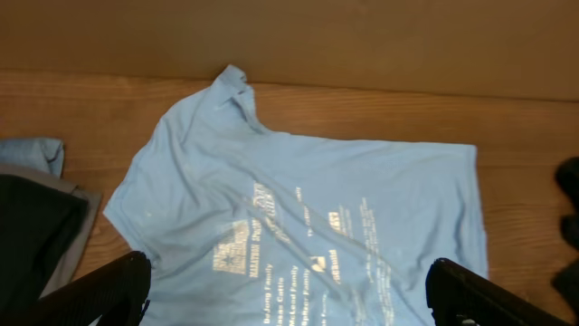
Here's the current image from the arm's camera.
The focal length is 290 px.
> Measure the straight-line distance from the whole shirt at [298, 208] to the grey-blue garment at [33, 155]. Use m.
Approx. 0.376m.
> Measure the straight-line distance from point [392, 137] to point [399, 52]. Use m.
Approx. 0.164m.
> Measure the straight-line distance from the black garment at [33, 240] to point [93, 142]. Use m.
Approx. 0.171m.
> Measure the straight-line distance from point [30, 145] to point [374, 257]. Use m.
Approx. 0.532m.
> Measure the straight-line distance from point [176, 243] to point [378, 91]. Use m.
Approx. 0.477m.
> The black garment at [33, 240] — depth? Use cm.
Approx. 31.6cm.
